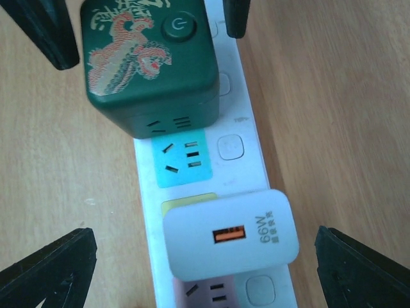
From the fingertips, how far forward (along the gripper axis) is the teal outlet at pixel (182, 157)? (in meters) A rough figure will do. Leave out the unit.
0.07
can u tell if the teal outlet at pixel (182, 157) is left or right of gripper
left
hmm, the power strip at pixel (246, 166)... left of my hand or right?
right
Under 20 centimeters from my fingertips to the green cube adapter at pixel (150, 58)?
yes
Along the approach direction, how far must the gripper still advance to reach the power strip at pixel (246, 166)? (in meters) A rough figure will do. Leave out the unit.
0.06
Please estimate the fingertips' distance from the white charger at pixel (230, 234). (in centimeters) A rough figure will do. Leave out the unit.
1
